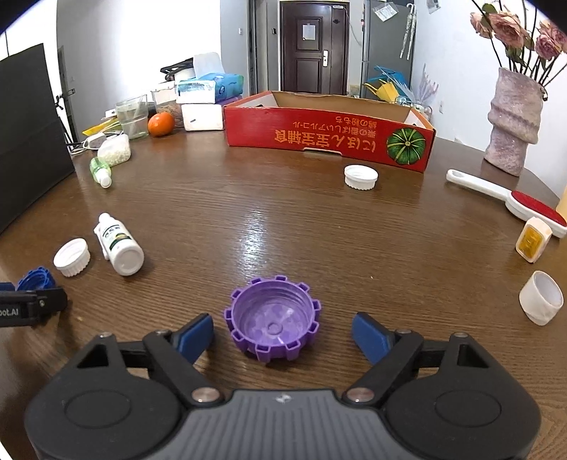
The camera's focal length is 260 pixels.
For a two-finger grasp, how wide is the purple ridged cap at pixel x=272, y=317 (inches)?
2.0 in
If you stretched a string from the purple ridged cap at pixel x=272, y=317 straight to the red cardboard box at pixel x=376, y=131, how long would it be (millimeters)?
306 mm
